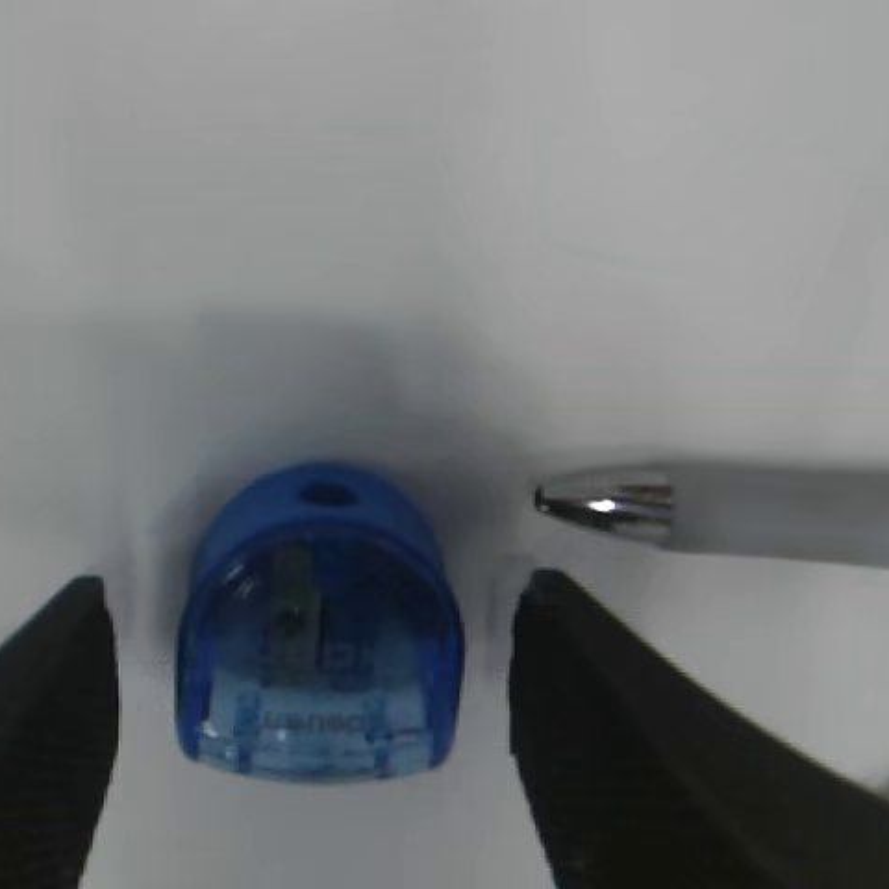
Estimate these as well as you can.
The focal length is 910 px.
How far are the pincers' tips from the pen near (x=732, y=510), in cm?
5.6
